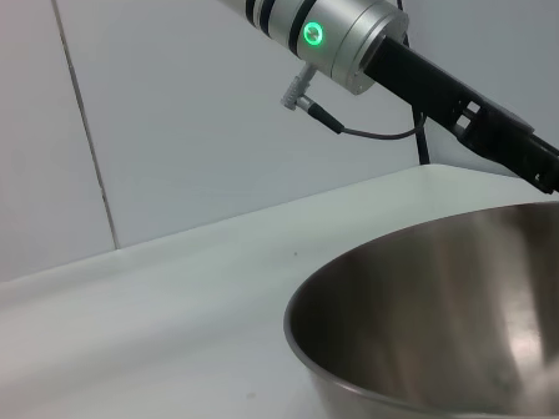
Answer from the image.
Question: What is the depth value of the point at (x=312, y=213)?
Answer: 87.4 cm

Question: What's the range from the camera to the bowl at (x=495, y=344)?
Answer: 40.6 cm

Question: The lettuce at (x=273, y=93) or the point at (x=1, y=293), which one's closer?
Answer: no lettuce in view

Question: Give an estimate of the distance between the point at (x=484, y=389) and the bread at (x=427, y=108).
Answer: no bread in view

Question: How far does the camera sit from the point at (x=552, y=81)?
Answer: 74.6 cm

